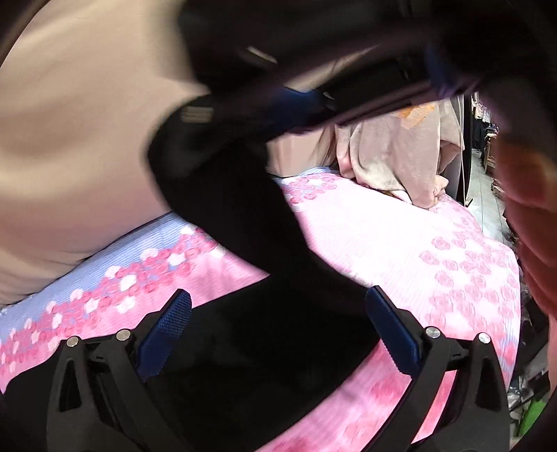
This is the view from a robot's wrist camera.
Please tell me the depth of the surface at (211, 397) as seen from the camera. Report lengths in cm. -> 14.9 cm
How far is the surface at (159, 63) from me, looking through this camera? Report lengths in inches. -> 9.1 in
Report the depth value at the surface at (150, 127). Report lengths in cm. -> 28.3 cm
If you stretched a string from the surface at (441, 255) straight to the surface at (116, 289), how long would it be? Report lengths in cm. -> 56.6 cm
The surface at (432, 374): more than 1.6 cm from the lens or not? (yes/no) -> yes
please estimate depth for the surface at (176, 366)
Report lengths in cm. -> 17.5 cm
